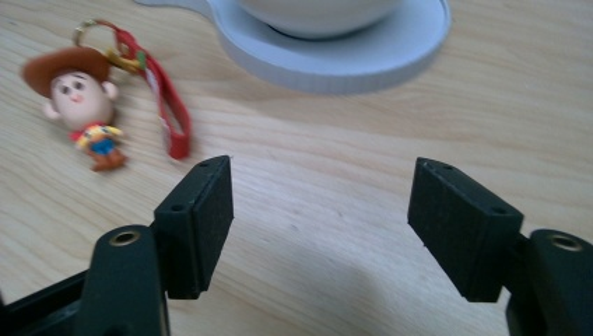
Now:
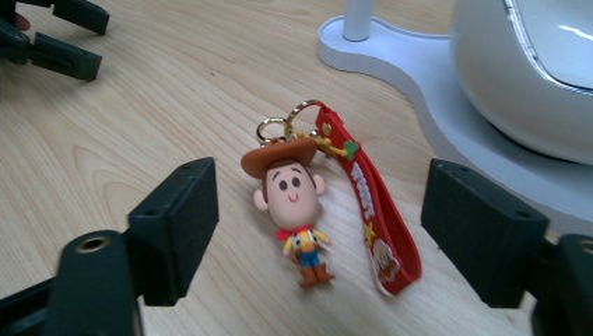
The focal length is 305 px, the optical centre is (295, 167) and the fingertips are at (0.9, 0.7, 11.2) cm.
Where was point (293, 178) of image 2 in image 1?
[74, 82]
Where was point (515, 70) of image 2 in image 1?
out of view
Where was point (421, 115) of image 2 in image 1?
[216, 28]
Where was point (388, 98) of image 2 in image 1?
[191, 22]
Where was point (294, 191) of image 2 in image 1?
[77, 93]
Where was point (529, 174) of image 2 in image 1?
[292, 54]
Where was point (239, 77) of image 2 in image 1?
[45, 23]
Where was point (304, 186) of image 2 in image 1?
[90, 90]
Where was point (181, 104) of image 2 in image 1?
out of view
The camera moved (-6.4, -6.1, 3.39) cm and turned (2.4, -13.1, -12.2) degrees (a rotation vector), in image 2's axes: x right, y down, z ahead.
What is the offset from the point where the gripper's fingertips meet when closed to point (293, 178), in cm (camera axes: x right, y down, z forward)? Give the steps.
Match in image 1: (74, 82)
Lens distortion: small
With the camera's turn undone = (74, 82) rotated by (-2.4, 13.1, 12.2) degrees = (186, 72)
Shift in x = 186 - 293 = -107 px
Pixels from centre = 186 - 295 = -109 px
Depth = (focal length * move right - pixels from centre * move ahead) / shift = (305 * (-6.4) - (-109) * 3.39) / (-107) = (-1952 - (-369.51)) / (-107) = -1582.49 / (-107) = 14.8 cm
Right of the camera = (x - centre x) * depth / focal length = (293 - 295) * 14.8 / 305 = -0.1 cm
Down from the camera = (y - centre y) * depth / focal length = (178 - 167) * 14.8 / 305 = 0.5 cm
Offset = (right, down, depth) - fingertips = (-0.1, 0.5, 14.8) - (0.9, 0.7, 11.2) = (-1.0, -0.2, 3.6) cm
Between the fingers? no
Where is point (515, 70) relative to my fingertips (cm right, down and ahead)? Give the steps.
Match in image 1: out of view, so can't triangulate
Estimated depth: about 11.8 cm
Right of the camera = (x - centre x) * depth / focal length = (515 - 295) * 11.8 / 305 = 8.5 cm
Down from the camera = (y - centre y) * depth / focal length = (70 - 167) * 11.8 / 305 = -3.8 cm
Offset = (right, down, depth) - fingertips = (8.5, -3.8, 11.8) - (0.9, 0.7, 11.2) = (7.6, -4.5, 0.6) cm
Between the fingers? no
